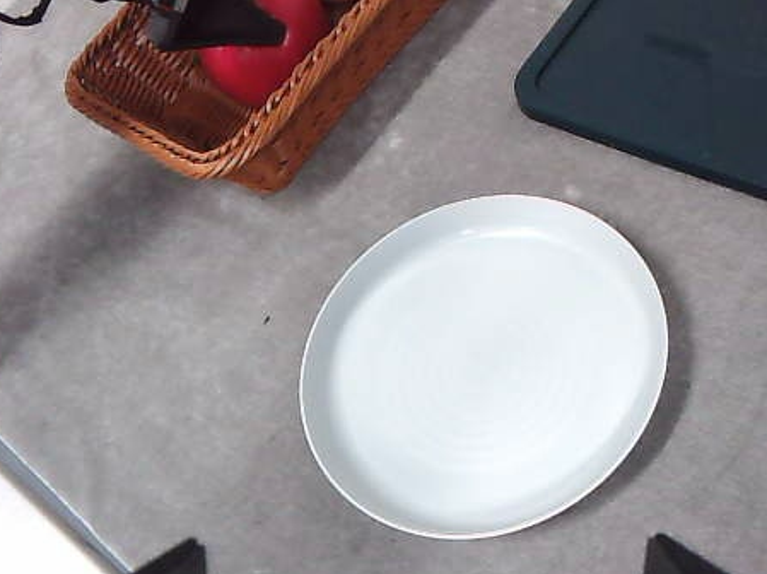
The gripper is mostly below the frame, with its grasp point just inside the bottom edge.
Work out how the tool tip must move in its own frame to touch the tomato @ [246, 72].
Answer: Left: 0.112 m / up: 0.075 m / forward: 0.421 m.
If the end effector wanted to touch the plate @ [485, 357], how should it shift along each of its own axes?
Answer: Right: 0.031 m / down: 0.061 m / forward: 0.264 m.
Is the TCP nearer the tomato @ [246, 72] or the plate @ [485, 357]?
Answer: The plate.
